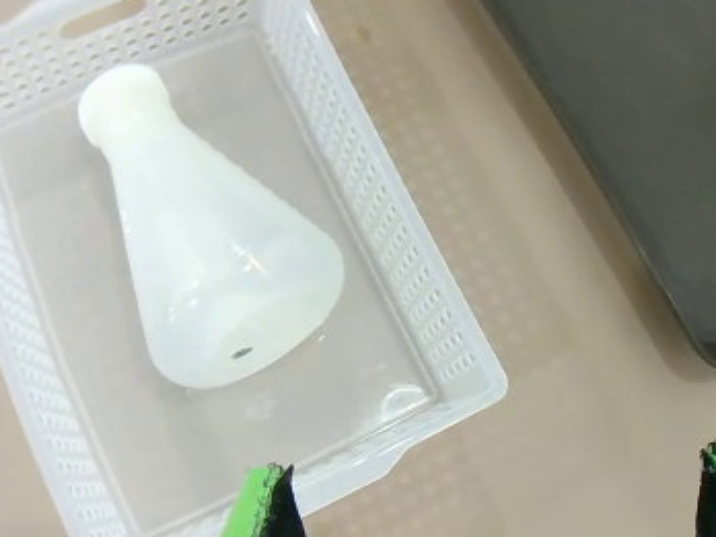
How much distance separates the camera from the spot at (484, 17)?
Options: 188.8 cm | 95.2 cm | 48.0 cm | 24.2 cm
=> 48.0 cm
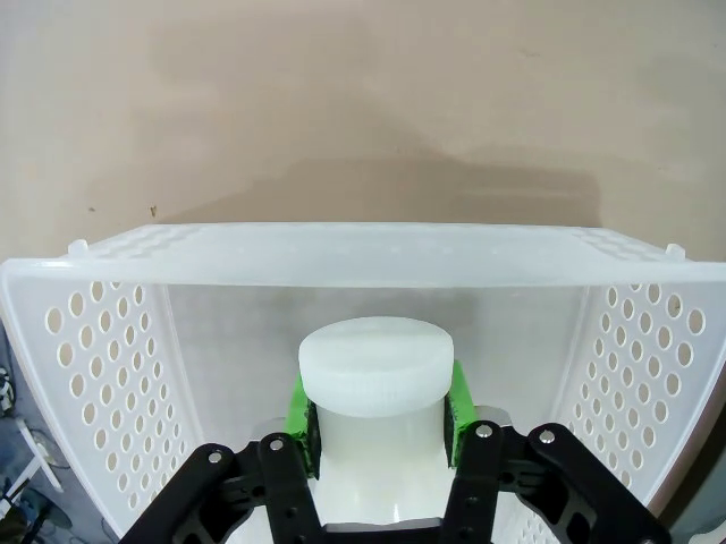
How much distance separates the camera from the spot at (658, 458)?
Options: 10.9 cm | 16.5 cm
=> 10.9 cm
